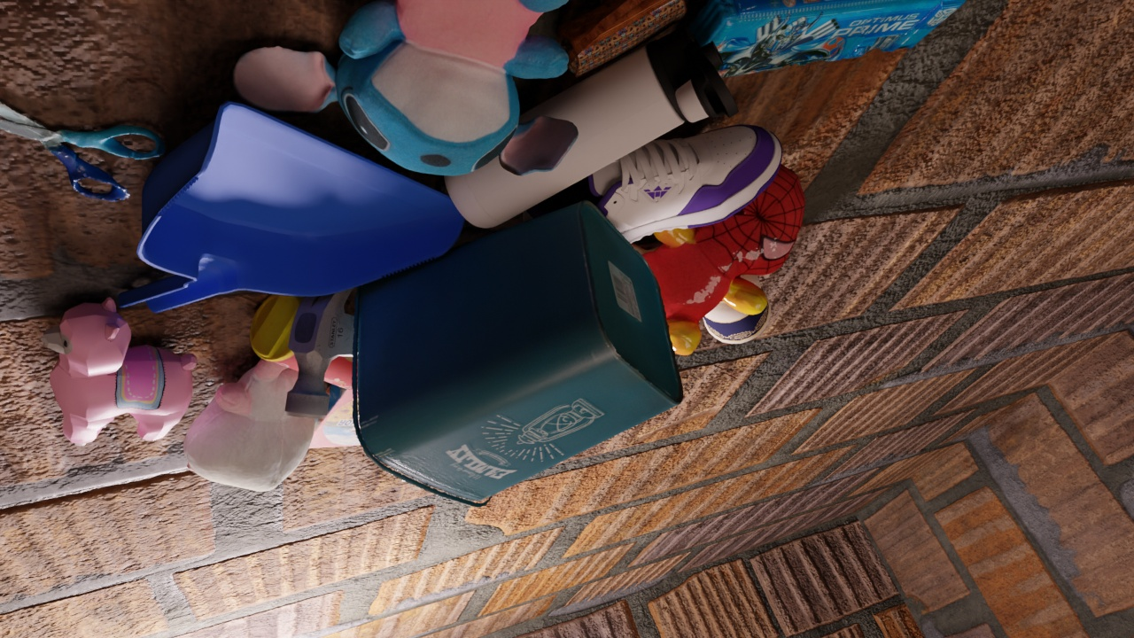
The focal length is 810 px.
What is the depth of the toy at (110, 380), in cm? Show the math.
Opposite edges: (50, 374), (192, 374)
Real size across the line of sight ≈ 12.3 cm
Apparent size = 192 − 50 = 142 px
Depth = focal length × real size ÷ apparent size = 810 × 12.3 ÷ 142 = 70.2 cm
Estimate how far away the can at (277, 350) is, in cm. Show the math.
Opposite edges: (251, 322), (352, 359)
Real size across the line of sight ≈ 10.2 cm
Apparent size = √((352 − 251)² + (359 − 322)²) = 108 px
Depth = focal length × real size ÷ apparent size = 810 × 10.2 ÷ 108 = 76.5 cm
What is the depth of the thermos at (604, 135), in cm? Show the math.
Opposite edges: (447, 191), (720, 63)
Real size across the line of sight ≈ 23.0 cm
Apparent size = √((720 − 447)² + (191 − 63)²) = 302 px
Depth = focal length × real size ÷ apparent size = 810 × 23.0 ÷ 302 = 61.7 cm
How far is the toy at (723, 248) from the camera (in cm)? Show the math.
Opposite edges: (661, 300), (804, 209)
Real size across the line of sight ≈ 17.3 cm
Apparent size = √((804 − 661)² + (300 − 209)²) = 169 px
Depth = focal length × real size ÷ apparent size = 810 × 17.3 ÷ 169 = 82.9 cm
